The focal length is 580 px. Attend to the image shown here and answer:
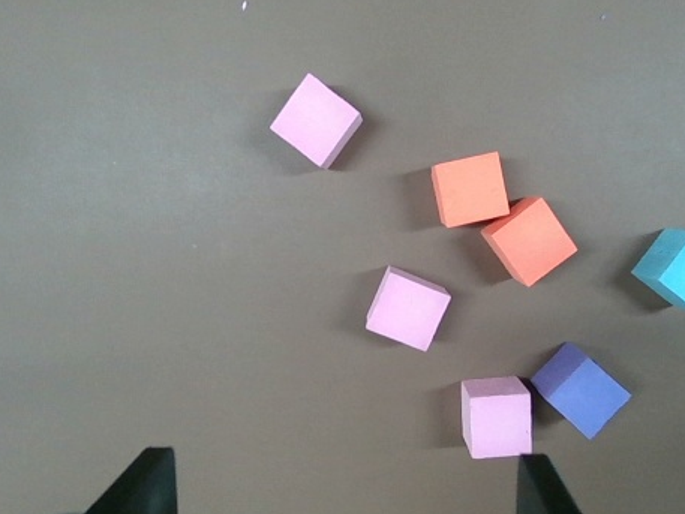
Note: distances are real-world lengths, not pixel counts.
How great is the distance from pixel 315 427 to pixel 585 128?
426mm

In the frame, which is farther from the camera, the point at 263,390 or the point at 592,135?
the point at 263,390

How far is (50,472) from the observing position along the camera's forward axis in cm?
65.1

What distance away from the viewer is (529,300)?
1.982ft

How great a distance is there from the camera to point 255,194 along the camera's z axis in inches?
23.96

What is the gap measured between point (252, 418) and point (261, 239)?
0.639 ft

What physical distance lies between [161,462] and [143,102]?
529 mm

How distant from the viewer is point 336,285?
61.4 cm

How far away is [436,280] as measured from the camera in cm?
60.8

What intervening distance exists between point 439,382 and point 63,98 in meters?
0.488

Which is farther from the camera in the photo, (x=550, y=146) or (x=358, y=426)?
(x=358, y=426)

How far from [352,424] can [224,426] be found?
139 mm

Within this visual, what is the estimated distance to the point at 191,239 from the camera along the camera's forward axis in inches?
24.29

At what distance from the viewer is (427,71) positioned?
587 mm

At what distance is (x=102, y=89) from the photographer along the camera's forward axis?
0.606 m

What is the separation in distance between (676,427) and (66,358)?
66.6 cm

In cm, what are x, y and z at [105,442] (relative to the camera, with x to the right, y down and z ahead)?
(-25.6, 20.2, 64.5)

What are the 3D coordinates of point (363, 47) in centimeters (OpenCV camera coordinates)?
(2.2, -21.2, 58.8)

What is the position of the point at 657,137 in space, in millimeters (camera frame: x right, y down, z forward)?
(327, -125, 580)

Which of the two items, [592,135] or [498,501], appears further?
[498,501]

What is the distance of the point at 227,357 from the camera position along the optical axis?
628 mm
